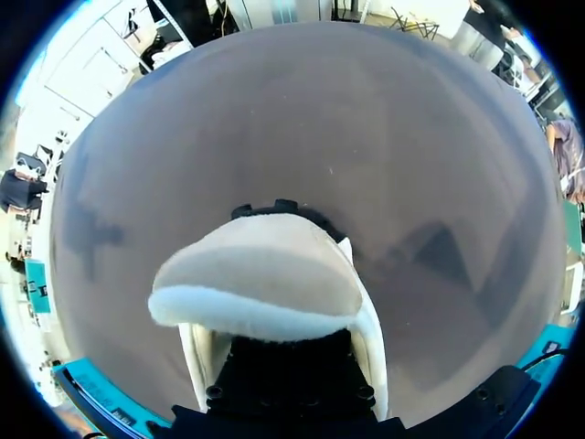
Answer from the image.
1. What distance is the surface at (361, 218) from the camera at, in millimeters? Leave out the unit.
141
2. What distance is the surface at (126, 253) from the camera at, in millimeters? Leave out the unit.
165
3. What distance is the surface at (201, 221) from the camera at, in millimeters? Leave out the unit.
156
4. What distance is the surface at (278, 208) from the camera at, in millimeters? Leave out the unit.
150
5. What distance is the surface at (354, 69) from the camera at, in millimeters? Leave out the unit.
163
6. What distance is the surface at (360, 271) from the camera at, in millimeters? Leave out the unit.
136
